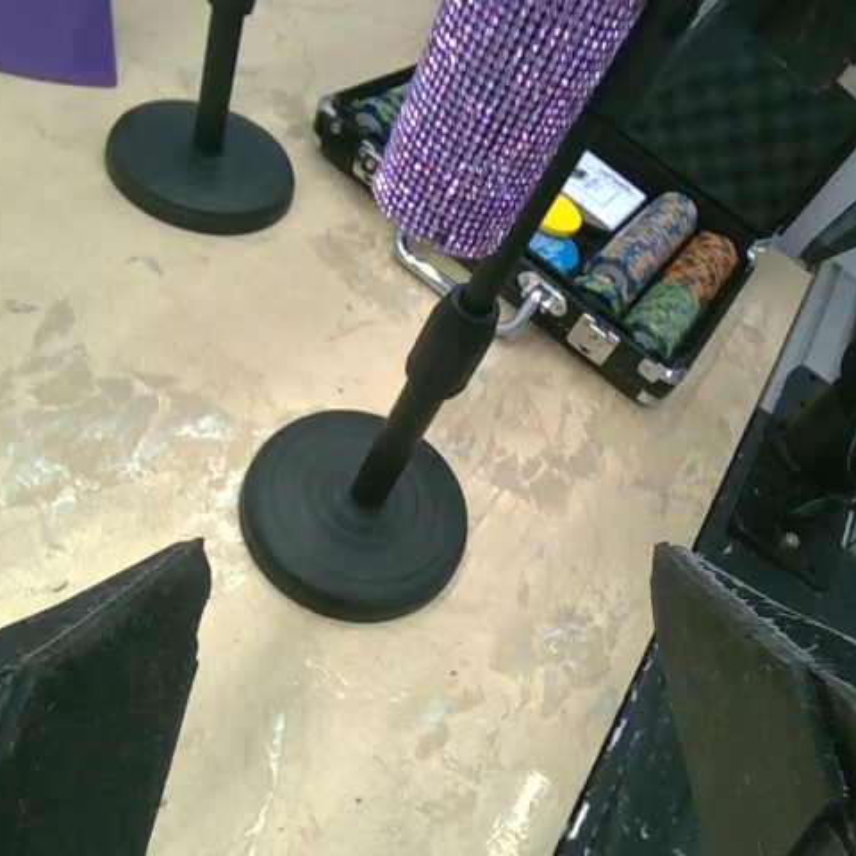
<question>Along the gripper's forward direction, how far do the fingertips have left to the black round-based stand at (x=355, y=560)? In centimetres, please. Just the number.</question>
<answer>10.6</answer>
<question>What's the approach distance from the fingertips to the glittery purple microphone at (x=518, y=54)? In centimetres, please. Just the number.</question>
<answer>7.8</answer>
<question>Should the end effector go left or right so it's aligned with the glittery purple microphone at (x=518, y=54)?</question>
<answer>right</answer>
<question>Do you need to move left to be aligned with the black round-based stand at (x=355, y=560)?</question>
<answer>yep</answer>
